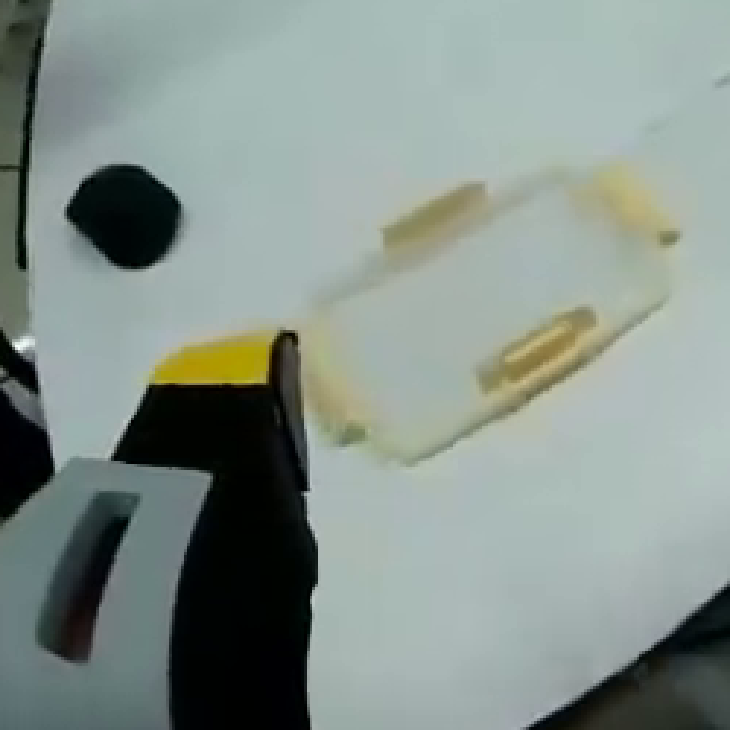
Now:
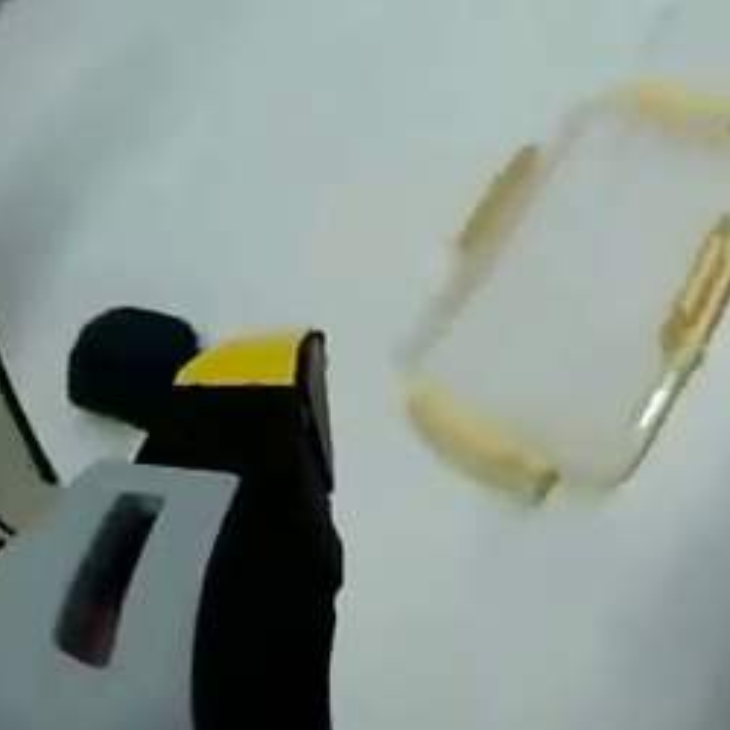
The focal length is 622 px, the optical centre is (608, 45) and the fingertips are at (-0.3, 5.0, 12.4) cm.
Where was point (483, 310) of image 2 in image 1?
[387, 295]
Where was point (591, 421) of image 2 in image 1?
[413, 411]
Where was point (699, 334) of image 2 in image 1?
[520, 388]
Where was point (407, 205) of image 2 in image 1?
[379, 189]
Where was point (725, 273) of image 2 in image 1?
[567, 353]
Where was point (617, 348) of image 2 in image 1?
[450, 368]
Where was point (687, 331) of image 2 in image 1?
[507, 380]
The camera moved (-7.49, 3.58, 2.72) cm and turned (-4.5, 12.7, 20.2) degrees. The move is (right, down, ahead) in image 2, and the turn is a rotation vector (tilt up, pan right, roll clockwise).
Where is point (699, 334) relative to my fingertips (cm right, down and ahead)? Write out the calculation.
Same point in image 1: (520, 388)
Lens distortion: large, but it has little effect on this depth
Corrected for the turn = (520, 388) rotated by (4.5, -12.7, -20.2) degrees = (500, 371)
Parallax in x = 500 - 699 = -199 px
Pixels from centre = 500 - 608 = -108 px
Depth = (focal length × move right - pixels from centre × move ahead) / parallax = (622 × (-7.49) - (-108) × 2.72) / (-199) = (-4658.78 - (-293.76)) / (-199) = -4365.02 / (-199) = 21.9 cm
Right of the camera ≈ 3.5 cm
Down from the camera ≈ 11.1 cm
Offset = (right, down, depth) - fingertips = (3.5, 11.1, 21.9) - (-0.3, 5.0, 12.4) = (3.8, 6.1, 9.5) cm
Between the fingers? no
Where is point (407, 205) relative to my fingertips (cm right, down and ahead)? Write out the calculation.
Same point in image 1: (379, 189)
Lens distortion: large, but it has little effect on this depth
Corrected for the turn = (379, 189) rotated by (4.5, -12.7, -20.2) degrees = (280, 252)
Parallax in x = 280 - 407 = -127 px
Pixels from centre = 280 - 608 = -328 px
Depth = (focal length × move right - pixels from centre × move ahead) / parallax = (622 × (-7.49) - (-328) × 2.72) / (-127) = (-4658.78 - (-892.16)) / (-127) = -3766.62 / (-127) = 29.7 cm
Right of the camera ≈ -10.2 cm
Down from the camera ≈ 8.2 cm
Offset = (right, down, depth) - fingertips = (-10.2, 8.2, 29.7) - (-0.3, 5.0, 12.4) = (-9.9, 3.2, 17.3) cm
Between the fingers? no
